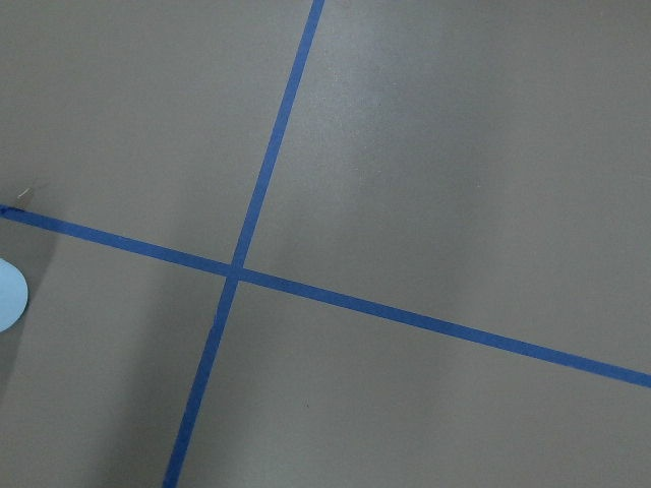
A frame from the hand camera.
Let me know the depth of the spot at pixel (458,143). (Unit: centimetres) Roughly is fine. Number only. 41
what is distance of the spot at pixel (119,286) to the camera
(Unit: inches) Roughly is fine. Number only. 14
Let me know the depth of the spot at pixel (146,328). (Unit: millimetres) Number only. 363
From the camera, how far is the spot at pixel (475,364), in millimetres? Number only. 372
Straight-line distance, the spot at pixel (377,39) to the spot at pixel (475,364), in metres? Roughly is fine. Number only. 0.30
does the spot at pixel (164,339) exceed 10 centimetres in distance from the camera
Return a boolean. True
